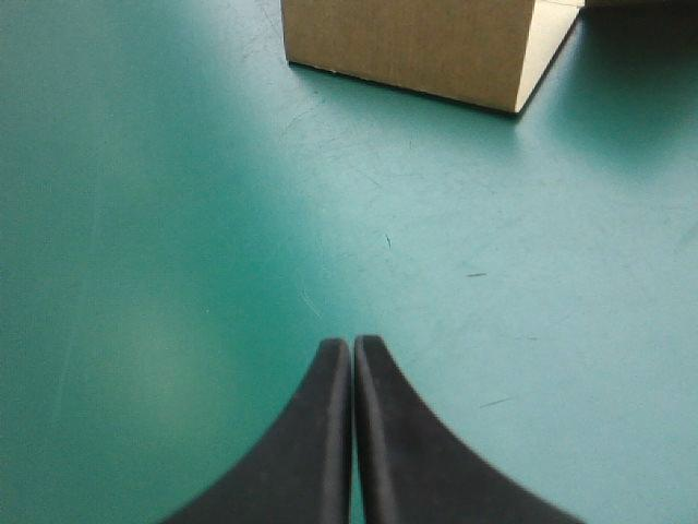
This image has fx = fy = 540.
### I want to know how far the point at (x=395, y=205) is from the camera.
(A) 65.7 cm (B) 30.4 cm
B

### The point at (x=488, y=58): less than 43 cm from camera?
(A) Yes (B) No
A

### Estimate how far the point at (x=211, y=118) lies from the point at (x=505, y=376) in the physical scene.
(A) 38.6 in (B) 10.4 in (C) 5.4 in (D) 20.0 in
B

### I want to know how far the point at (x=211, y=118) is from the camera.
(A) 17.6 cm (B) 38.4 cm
B

